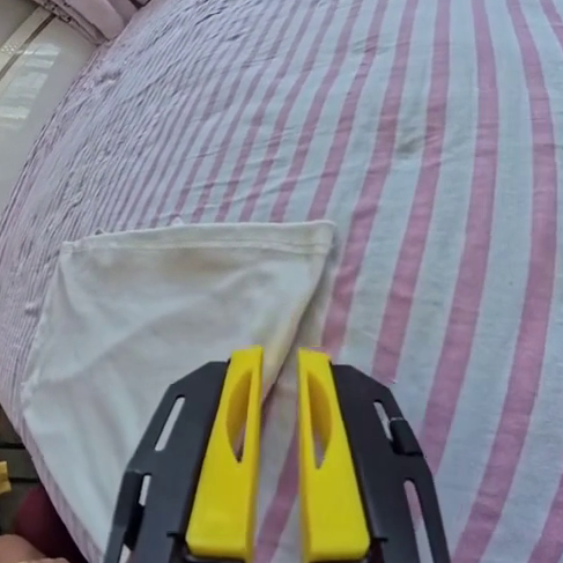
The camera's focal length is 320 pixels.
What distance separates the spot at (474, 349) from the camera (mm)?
161
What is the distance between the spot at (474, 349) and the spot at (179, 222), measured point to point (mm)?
317
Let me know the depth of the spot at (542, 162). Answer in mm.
174
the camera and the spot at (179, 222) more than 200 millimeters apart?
Yes.
